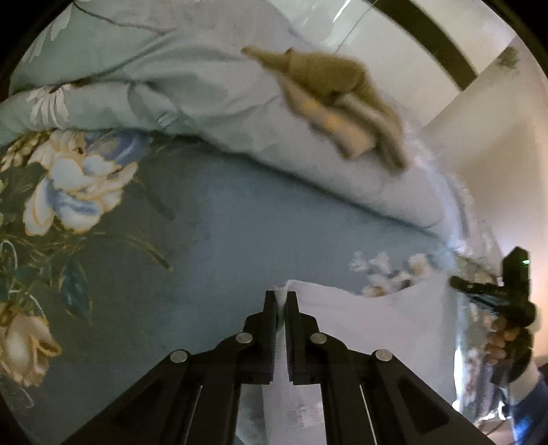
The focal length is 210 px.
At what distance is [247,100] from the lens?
0.602 ft

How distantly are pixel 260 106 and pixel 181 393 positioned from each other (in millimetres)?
240

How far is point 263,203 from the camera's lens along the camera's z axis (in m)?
0.23

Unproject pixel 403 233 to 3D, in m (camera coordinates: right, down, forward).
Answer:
(0.224, -0.011, 0.326)

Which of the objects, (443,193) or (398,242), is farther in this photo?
(443,193)

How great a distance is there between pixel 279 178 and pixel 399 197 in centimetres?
20.4

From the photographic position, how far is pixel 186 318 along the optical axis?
148 millimetres

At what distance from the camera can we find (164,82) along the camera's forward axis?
155 millimetres

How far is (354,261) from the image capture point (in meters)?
0.25

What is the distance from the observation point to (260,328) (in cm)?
8.5

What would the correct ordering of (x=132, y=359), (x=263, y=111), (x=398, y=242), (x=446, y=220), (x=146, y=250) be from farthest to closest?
1. (x=446, y=220)
2. (x=398, y=242)
3. (x=263, y=111)
4. (x=146, y=250)
5. (x=132, y=359)

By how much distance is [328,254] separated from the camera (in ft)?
0.77

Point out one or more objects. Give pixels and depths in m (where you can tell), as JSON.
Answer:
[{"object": "white cloth", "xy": [394, 325]}, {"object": "floral bed", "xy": [223, 223], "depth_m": 0.198}]

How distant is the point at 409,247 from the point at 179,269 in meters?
0.35

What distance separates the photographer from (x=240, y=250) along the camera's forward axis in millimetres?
193

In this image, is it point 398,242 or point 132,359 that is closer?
point 132,359

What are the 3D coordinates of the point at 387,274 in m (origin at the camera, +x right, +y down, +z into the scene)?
(0.154, 0.048, 0.262)

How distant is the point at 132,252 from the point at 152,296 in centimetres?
4.2
